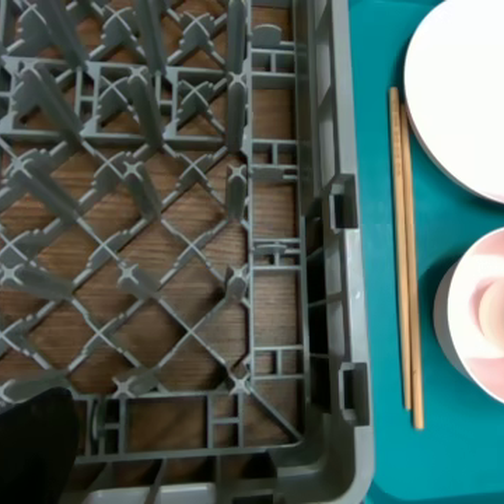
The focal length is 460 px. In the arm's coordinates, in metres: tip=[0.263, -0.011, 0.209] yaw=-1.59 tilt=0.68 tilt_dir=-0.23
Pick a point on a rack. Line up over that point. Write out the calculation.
Rack: pixel (58, 210)
Spot straight below the gripper: (241, 368)
Error right in the image ≈ -0.113 m
Error up in the image ≈ 0.092 m
Image right, in the arm's axes = (cos(yaw), sin(yaw)) = (cos(-1.59), sin(-1.59)) = (-0.019, -1.000)
Image up, in the arm's axes = (-sin(yaw), cos(yaw)) = (1.000, -0.019)
Move = error right · image right + error up · image up = -0.113 · (-0.019, -1.000) + 0.092 · (1.000, -0.019) = (0.094, 0.111) m
Goal = tip + move = (0.263, -0.011) + (0.094, 0.111) = (0.357, 0.100) m
Length of the move = √(0.094² + 0.111²) = 0.145 m
Lined up already (within 0.02 m)? 0.145 ≥ 0.02, so no
